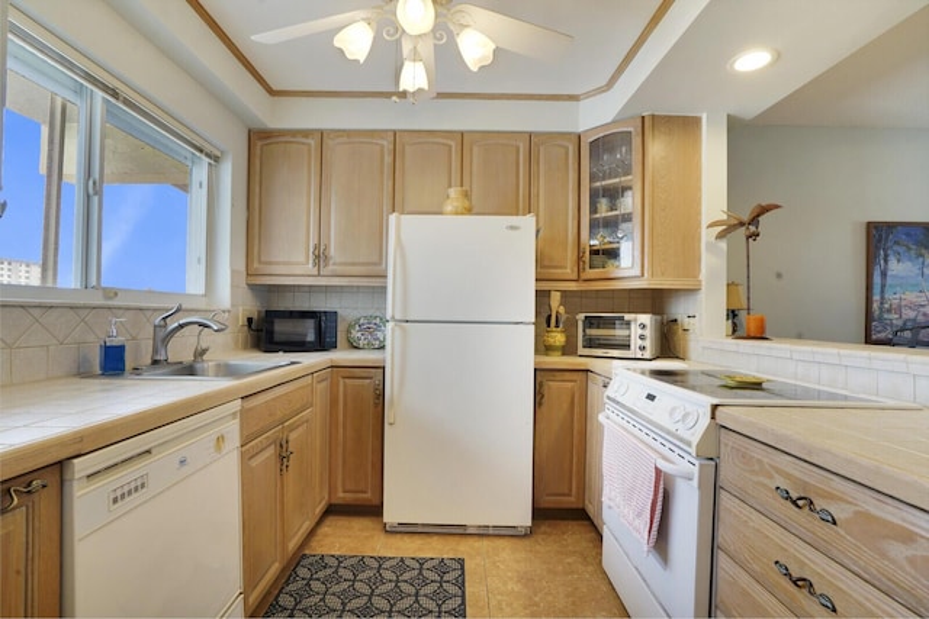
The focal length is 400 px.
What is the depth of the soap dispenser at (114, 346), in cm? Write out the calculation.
Opposite edges: (112, 318), (112, 375)
Physical size ≈ 20.2 cm
Size in the image = 375 − 318 = 57 px
Depth = focal length × physical size ÷ size in the image = 400 × 20.2 ÷ 57 = 141.8 cm
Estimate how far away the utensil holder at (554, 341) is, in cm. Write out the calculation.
Opposite edges: (554, 327), (554, 356)
Physical size ≈ 17.3 cm
Size in the image = 356 − 327 = 29 px
Depth = focal length × physical size ÷ size in the image = 400 × 17.3 ÷ 29 = 238.6 cm
